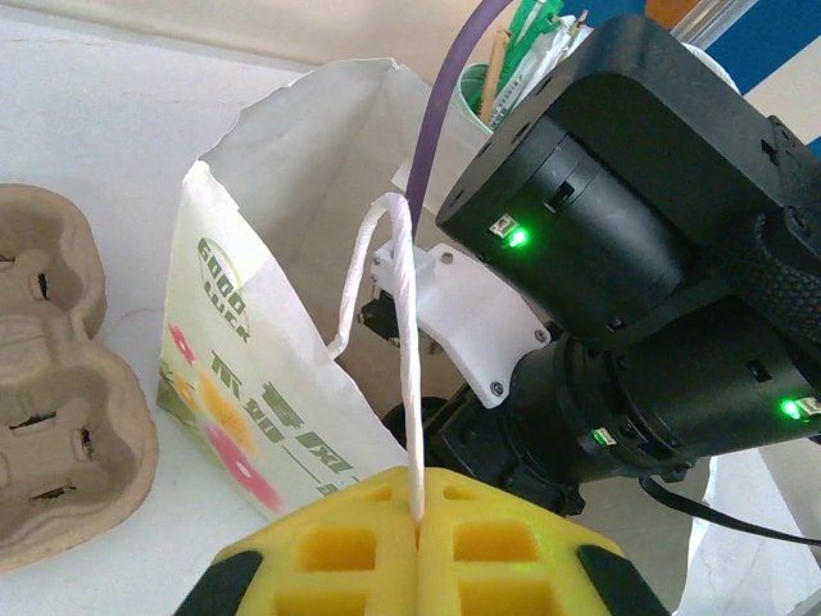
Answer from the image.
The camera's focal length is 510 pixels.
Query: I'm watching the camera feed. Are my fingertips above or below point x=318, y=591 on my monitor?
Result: above
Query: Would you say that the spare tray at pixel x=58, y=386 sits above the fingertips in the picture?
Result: yes
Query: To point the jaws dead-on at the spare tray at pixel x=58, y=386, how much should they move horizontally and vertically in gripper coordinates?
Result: 20.4 cm to the left, then 9.2 cm down
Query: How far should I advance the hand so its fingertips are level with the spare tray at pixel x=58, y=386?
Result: 16.6 cm
